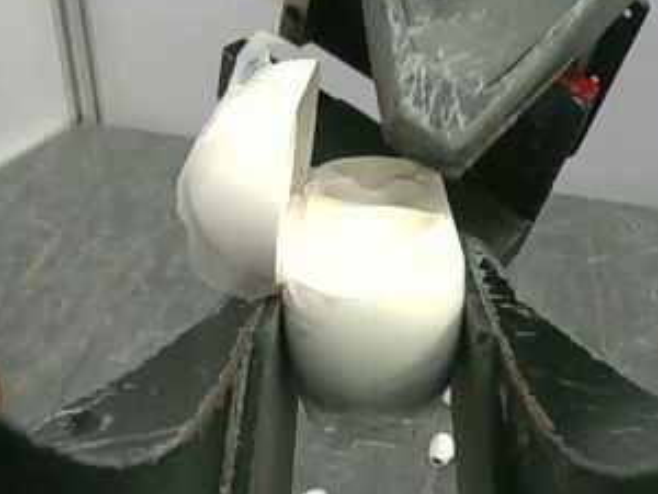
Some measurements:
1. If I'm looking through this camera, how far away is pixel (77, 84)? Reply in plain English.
Measured from the camera, pixel (77, 84) is 99.0 centimetres away.
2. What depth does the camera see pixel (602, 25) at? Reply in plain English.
The z-distance from the camera to pixel (602, 25) is 15.1 centimetres.
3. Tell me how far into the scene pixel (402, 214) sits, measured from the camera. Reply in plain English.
In this image, the depth of pixel (402, 214) is roughly 12.3 centimetres.
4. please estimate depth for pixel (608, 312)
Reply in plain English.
From the look of it, pixel (608, 312) is 62.2 centimetres from the camera.
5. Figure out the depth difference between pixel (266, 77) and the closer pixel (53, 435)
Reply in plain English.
Pixel (266, 77) sits deeper in the scene than pixel (53, 435), by 5.0 centimetres.
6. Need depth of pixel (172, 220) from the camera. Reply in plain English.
From the lens, pixel (172, 220) is about 76.6 centimetres away.
